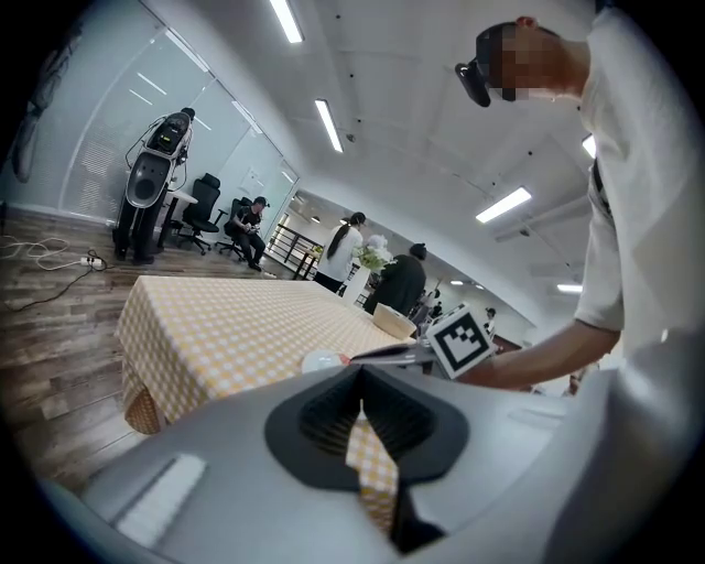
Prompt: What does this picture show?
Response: A wide-angle view from a gripper shows a table with a yellow and white checkered cloth in a bright indoor space, with a person in a white shirt and a headset close by and other people in the background.

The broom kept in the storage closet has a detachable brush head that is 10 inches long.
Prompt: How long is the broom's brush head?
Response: 10 inches

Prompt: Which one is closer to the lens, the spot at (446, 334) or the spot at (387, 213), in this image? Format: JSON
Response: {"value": "spot at (446, 334)"}

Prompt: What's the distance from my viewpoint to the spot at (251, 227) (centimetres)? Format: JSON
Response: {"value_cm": 256}

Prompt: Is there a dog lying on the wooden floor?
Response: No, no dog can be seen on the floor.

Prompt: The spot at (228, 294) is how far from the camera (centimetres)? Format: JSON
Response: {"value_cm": 30}

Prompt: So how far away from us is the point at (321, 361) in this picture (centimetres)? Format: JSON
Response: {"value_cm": 27}

